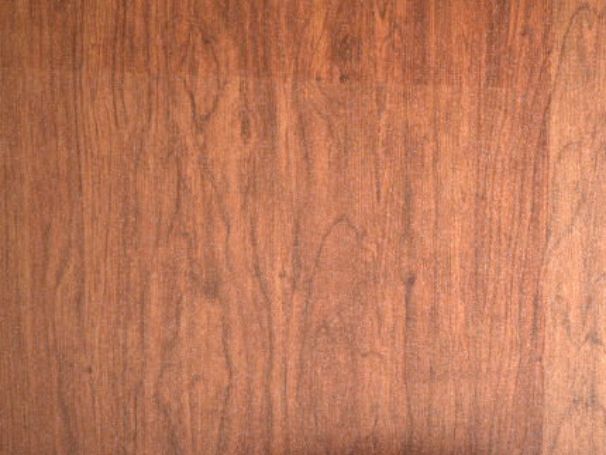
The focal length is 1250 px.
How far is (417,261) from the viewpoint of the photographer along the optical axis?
3.29 meters

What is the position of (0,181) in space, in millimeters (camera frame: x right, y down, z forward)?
(-715, -107, 3089)

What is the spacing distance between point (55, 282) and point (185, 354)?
36cm

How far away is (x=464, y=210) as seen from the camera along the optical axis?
3306 millimetres

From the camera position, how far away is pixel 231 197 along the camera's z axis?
3191mm

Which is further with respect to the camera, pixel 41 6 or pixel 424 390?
pixel 424 390

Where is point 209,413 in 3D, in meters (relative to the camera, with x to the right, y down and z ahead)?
(-0.24, 0.47, 3.20)

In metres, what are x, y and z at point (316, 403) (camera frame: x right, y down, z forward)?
(0.03, 0.46, 3.25)

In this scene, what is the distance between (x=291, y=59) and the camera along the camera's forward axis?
3208mm

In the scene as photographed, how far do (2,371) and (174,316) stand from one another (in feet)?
1.41

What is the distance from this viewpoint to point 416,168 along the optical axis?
10.8 ft

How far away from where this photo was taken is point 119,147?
3137 mm

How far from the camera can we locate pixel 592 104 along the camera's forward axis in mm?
3364

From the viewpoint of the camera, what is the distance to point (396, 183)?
10.7 feet

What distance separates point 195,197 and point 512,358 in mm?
951

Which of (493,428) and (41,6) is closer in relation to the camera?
(41,6)

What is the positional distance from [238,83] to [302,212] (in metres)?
0.36

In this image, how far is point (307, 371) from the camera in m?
3.24

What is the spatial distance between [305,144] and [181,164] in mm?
316

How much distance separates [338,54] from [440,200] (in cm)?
46
